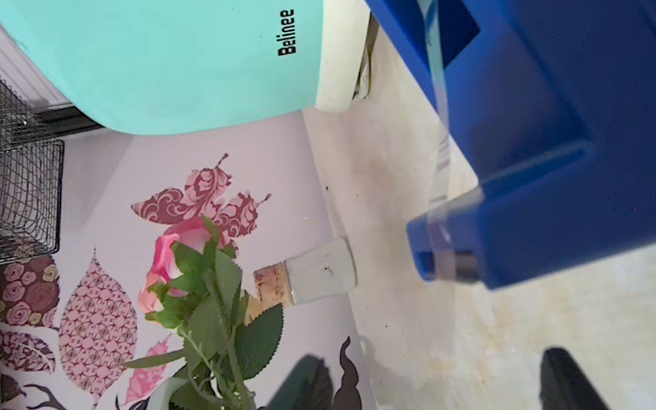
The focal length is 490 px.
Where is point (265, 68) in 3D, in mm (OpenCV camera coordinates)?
(-39, -84, 324)

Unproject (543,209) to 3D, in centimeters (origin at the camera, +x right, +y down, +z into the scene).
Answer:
(3.8, 0.1, 8.3)

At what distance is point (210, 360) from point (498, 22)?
0.33 m

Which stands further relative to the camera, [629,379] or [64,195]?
[64,195]

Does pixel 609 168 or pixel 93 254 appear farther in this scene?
pixel 93 254

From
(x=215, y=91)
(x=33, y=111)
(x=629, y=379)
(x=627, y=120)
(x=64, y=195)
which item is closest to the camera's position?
(x=627, y=120)

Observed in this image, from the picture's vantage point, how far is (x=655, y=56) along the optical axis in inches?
3.02

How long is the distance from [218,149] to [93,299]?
0.25 m

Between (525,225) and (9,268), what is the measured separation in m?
0.82

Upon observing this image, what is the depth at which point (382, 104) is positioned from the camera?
1.185 ft

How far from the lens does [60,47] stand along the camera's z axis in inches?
10.66

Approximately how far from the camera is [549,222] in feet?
0.27

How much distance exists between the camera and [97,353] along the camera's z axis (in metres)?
0.77

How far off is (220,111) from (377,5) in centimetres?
25.0

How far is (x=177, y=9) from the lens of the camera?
257 millimetres

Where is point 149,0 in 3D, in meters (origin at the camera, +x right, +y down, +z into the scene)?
(-0.085, -0.094, 0.249)

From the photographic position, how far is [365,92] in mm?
378

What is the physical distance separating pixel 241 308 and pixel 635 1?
1.126 feet

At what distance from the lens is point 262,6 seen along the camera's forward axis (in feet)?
0.87

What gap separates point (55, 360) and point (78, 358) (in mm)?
25

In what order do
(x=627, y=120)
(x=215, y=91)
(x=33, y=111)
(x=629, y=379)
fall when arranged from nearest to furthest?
(x=627, y=120)
(x=629, y=379)
(x=215, y=91)
(x=33, y=111)

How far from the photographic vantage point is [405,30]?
126 millimetres

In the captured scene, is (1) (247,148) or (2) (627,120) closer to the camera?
(2) (627,120)
